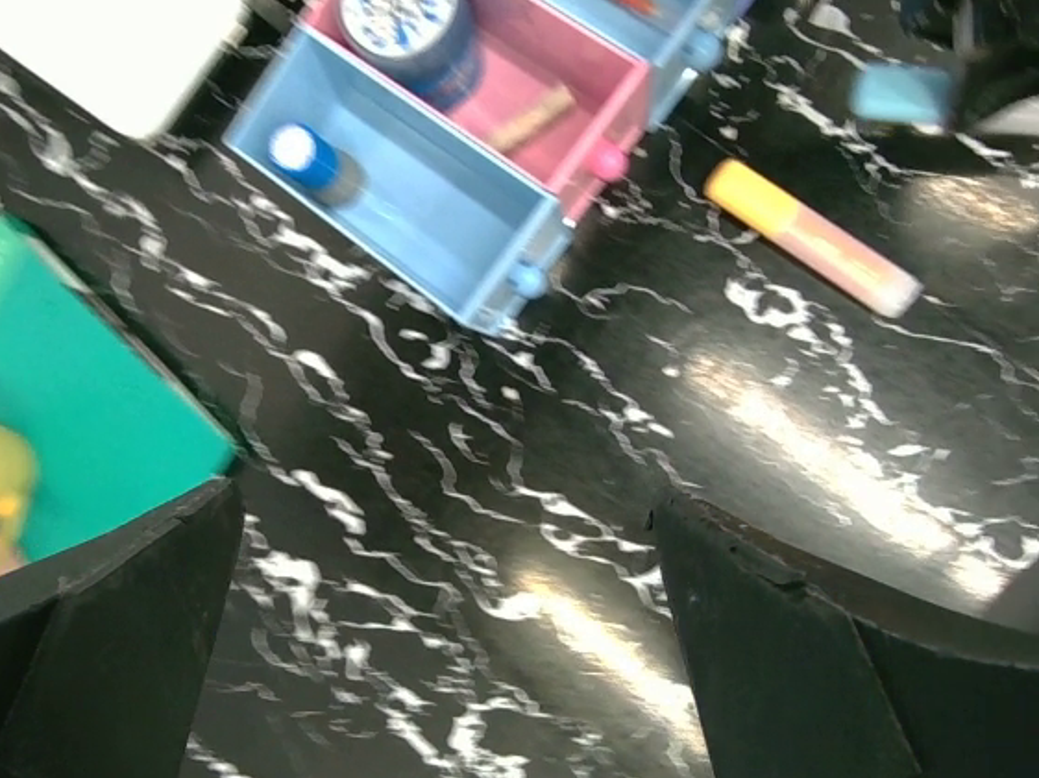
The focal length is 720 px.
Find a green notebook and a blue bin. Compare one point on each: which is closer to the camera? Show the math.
Green notebook: at (12, 344), depth ≈ 47.3 cm
Blue bin: at (446, 213), depth ≈ 42.7 cm
Comparison: 42.7 < 47.3
Closer: blue bin
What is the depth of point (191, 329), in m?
0.463
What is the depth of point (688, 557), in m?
0.130
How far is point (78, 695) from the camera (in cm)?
8.6
